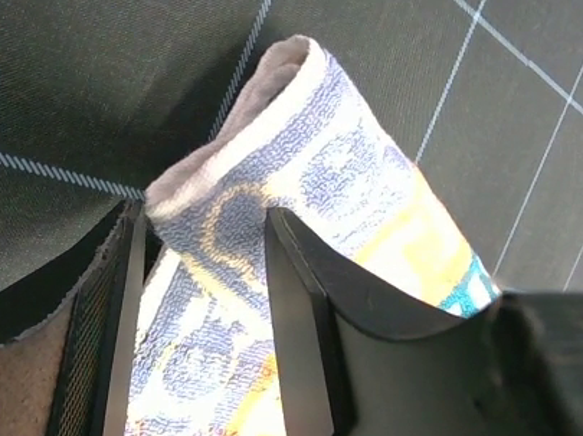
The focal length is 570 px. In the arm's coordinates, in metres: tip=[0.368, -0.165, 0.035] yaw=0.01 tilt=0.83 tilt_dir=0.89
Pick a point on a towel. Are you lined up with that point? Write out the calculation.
Towel: pixel (303, 146)
Where the gripper would land, going straight down: (203, 218)
Gap right in the picture ≈ 0.026 m
Gap up in the picture ≈ 0.018 m
Picture right, in the arm's axes = (cos(yaw), sin(yaw)) = (cos(0.01), sin(0.01)) = (1.000, 0.010)
Picture up, in the arm's axes = (-sin(yaw), cos(yaw)) = (-0.010, 1.000)
Move = gap right * picture right + gap up * picture up = 0.026 * (1.000, 0.010) + 0.018 * (-0.010, 1.000) = (0.026, 0.018) m
Target = tip + move = (0.368, -0.165) + (0.026, 0.018) = (0.394, -0.147) m
Distance to move = sqrt(0.026^2 + 0.018^2) = 0.032 m
Lined up (within 0.02 m)? 0.032 >= 0.02, so no
